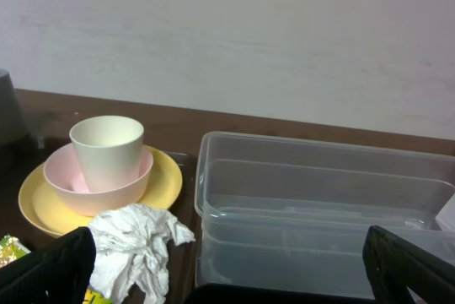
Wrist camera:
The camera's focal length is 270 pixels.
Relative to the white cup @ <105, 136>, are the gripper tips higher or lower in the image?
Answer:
lower
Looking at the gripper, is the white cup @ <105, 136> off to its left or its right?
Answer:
left
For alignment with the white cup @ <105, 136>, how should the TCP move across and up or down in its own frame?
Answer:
left by 141 mm, down by 47 mm
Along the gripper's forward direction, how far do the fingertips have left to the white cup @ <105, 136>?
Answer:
227 mm
